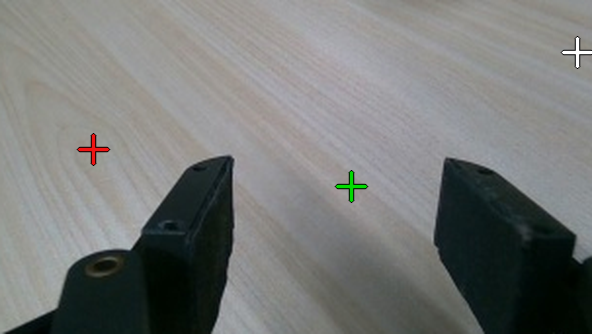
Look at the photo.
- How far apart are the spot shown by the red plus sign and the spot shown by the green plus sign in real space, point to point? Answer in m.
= 0.105
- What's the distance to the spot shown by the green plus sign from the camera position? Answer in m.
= 0.138
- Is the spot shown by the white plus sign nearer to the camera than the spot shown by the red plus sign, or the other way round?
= spot shown by the white plus sign
